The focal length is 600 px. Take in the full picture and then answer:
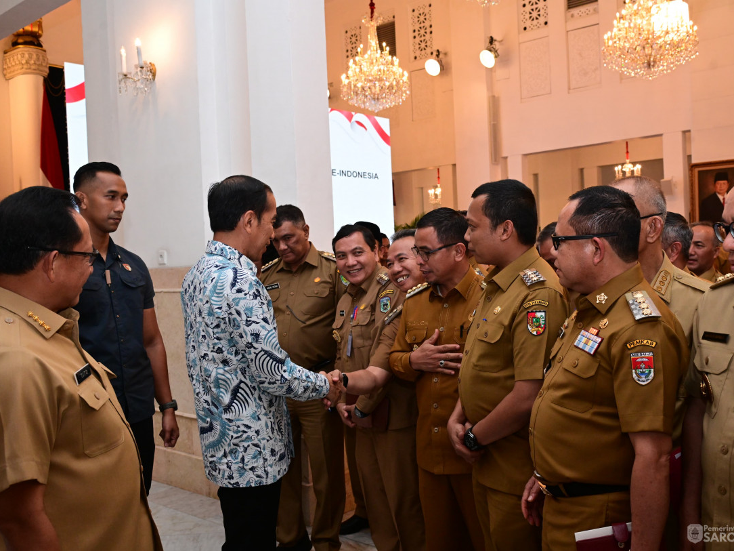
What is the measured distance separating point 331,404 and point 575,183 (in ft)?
43.0

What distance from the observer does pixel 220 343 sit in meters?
2.13

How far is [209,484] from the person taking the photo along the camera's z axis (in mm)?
3947

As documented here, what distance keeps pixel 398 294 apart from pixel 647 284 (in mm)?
1423

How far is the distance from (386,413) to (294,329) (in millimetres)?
820

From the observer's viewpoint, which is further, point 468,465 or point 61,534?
point 468,465

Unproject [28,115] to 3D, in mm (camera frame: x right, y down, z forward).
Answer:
(-5215, -2460, 9414)

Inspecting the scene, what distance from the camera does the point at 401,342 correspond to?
2671mm

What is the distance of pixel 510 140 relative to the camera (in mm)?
10550

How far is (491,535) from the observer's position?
211 centimetres

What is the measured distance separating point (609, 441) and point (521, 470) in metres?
0.52

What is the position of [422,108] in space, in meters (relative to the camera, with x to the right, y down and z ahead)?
(1.12, -3.40, 12.22)

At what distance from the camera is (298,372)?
7.09 feet

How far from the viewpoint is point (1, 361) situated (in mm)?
1277

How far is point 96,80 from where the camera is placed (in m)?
4.62

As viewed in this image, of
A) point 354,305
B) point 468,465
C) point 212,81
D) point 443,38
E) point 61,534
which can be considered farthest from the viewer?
point 443,38

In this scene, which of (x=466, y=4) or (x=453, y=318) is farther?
(x=466, y=4)

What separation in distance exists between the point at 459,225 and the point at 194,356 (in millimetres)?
1176

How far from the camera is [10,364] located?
1.28 metres

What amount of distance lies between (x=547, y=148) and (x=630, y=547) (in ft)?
30.5

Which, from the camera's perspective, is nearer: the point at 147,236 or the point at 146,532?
the point at 146,532

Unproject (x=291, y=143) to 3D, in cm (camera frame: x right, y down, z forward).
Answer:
(-46, -81, 369)

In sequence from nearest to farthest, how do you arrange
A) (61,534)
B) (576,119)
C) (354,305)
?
(61,534)
(354,305)
(576,119)
